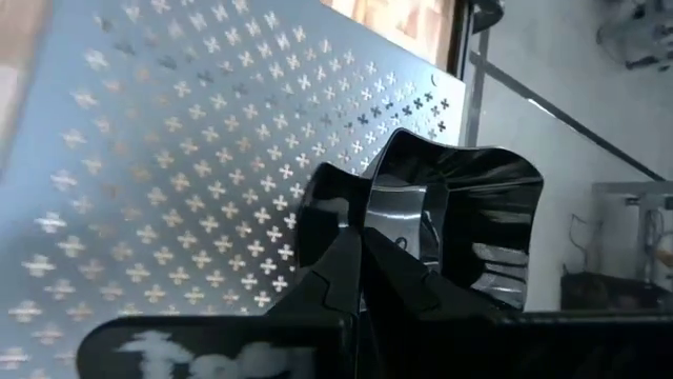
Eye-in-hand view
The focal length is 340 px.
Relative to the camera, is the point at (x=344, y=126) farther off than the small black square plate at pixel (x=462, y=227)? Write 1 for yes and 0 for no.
1
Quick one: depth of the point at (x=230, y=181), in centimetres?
In camera coordinates, the point at (x=230, y=181) has a depth of 16.1 cm.
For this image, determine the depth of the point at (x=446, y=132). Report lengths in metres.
The depth of the point at (x=446, y=132) is 0.237 m.
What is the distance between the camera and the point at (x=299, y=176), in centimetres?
From the viewpoint of this photo, the point at (x=299, y=176) is 17.9 cm away.
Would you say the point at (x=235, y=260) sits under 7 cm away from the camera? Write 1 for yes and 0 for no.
0
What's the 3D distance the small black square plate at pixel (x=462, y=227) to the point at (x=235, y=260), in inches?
The direct distance between the small black square plate at pixel (x=462, y=227) and the point at (x=235, y=260) works out to 4.1 in.
